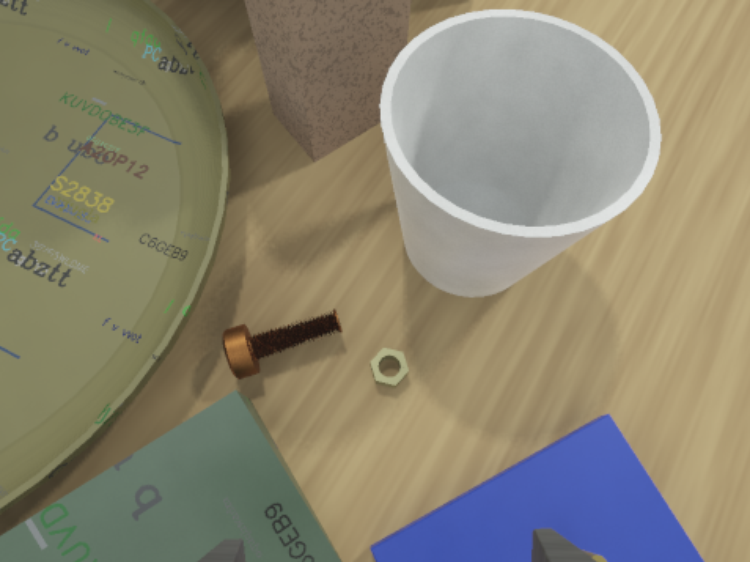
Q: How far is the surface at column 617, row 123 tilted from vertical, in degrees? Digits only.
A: 9
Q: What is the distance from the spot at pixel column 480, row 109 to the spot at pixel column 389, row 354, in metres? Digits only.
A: 0.098
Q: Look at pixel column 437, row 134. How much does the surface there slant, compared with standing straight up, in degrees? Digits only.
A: 9
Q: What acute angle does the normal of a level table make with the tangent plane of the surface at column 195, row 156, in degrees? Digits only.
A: 66
